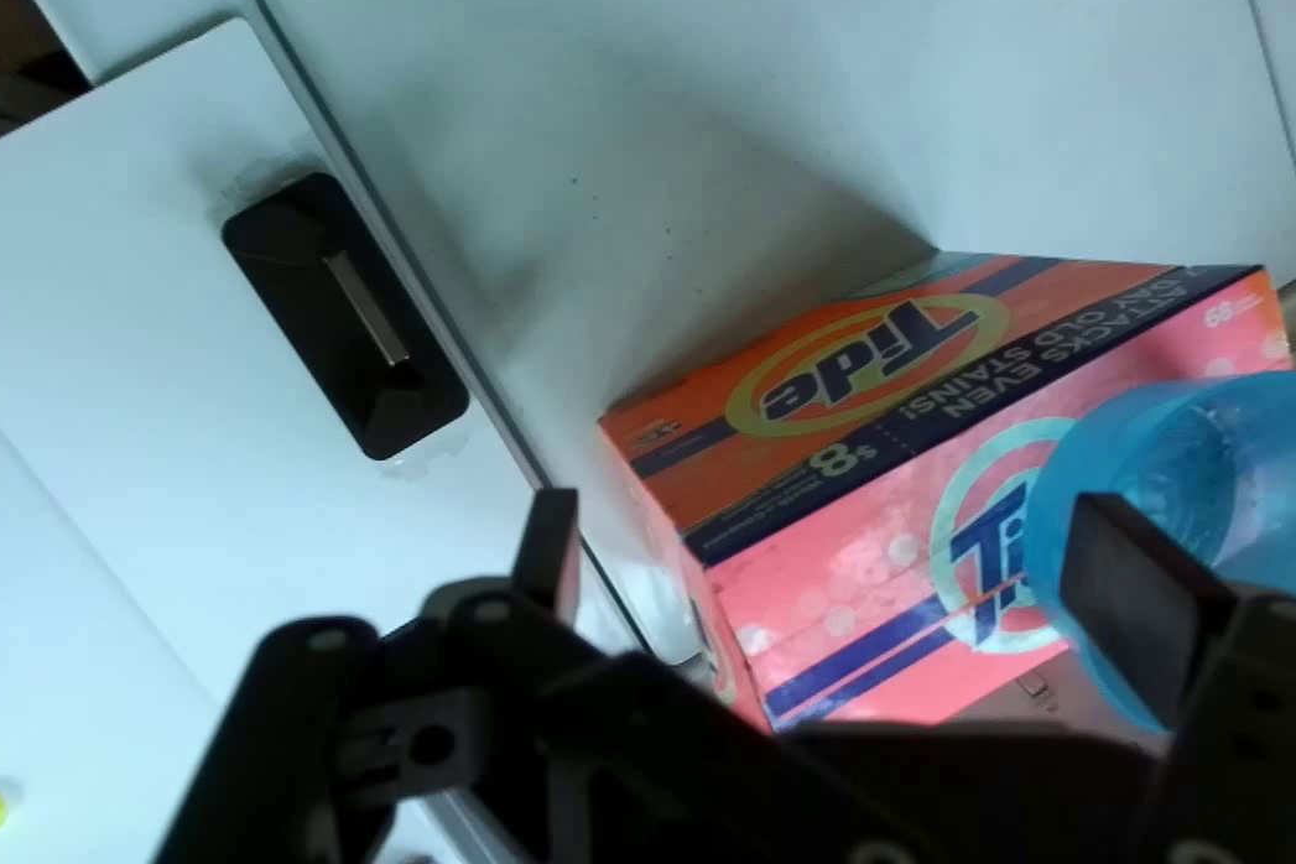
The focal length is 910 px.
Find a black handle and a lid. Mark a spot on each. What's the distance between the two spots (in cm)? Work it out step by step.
Black handle: pixel (345, 319), depth ≈ 44.7 cm
Lid: pixel (716, 121), depth ≈ 48.6 cm
Gap across the image ≈ 21.5 cm
Depth gap = 48.6 - 44.7 = 3.9 cm
Distance = √(gap across the image² + depth gap²) = √(21.5² + 3.9²) = 21.9 cm
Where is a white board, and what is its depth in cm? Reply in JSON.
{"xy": [160, 344], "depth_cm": 44.6}
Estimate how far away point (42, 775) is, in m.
0.482
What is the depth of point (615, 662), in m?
0.097
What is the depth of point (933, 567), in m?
0.311
